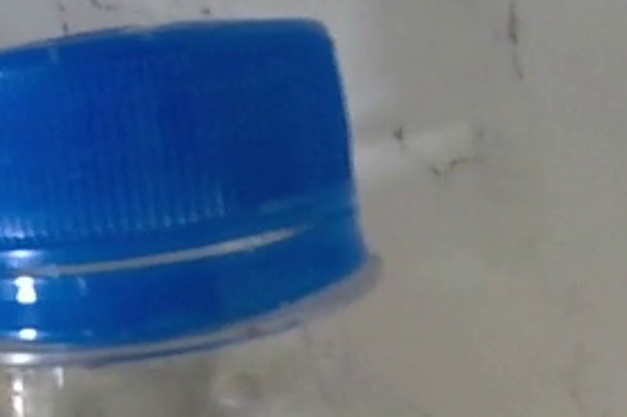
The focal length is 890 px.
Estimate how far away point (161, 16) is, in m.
0.086
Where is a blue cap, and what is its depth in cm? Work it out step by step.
Position in the image: (140, 185)
Opposite edges: (118, 31), (161, 353)
Size in the image = √((161 - 118)² + (353 - 31)²) = 325 px
Physical size ≈ 2.6 cm
Depth = focal length × physical size / size in the image = 890 × 2.6 / 325 = 7.1 cm
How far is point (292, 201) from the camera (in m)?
0.074
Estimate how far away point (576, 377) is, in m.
0.105
